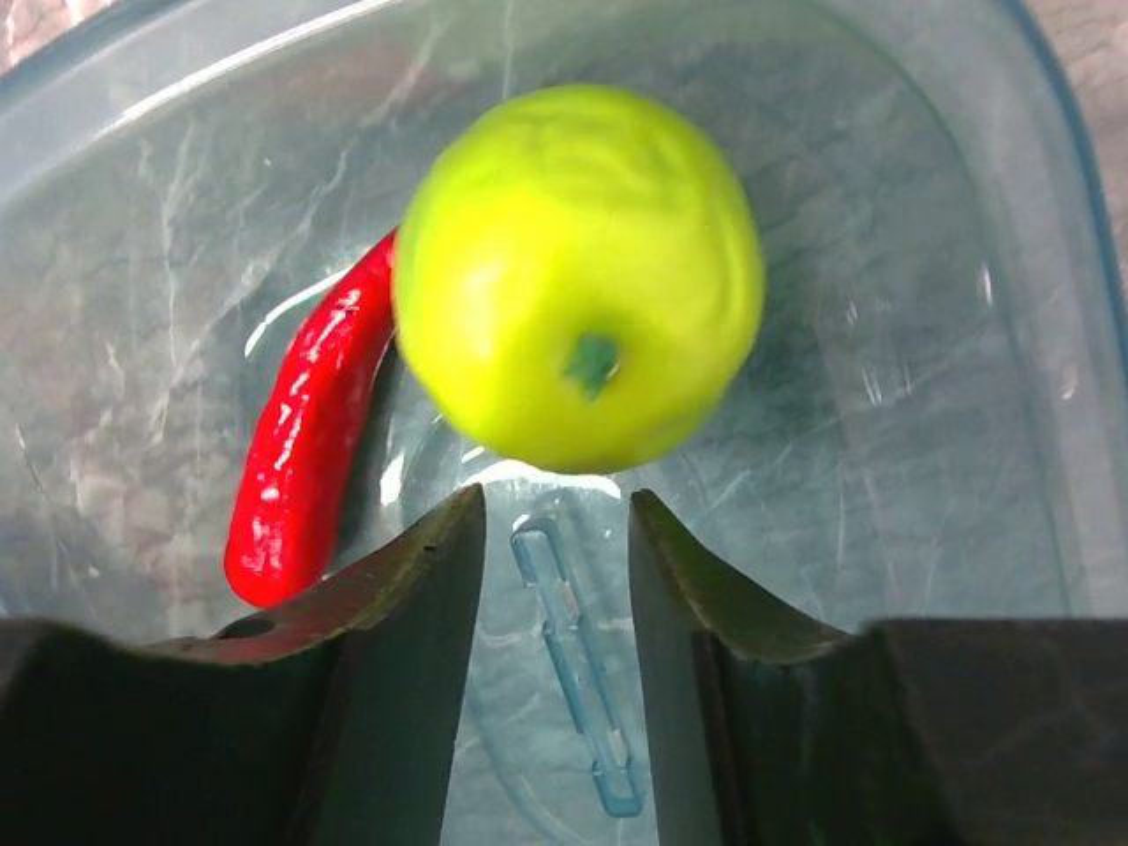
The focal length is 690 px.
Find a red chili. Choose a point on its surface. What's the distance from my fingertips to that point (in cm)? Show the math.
Where the fingertips would meet: at (552, 505), depth ≈ 14.9 cm
Red chili: at (307, 432), depth ≈ 18.8 cm
Forward = object depth - fingertip depth = 18.8 - 14.9 = 3.9 cm
Right of the fingertips ≈ -6.8 cm
Down from the fingertips ≈ -1.5 cm
Straight-line distance = sqrt(forward^2 + right^2 + down^2) = sqrt(3.9^2 + (-6.8)^2 + (-1.5)^2) = 8.0 cm
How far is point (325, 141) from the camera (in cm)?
19.6
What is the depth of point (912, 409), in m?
0.183
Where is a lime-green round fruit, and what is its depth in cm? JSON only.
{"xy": [577, 291], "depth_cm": 11.2}
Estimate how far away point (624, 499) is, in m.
0.207
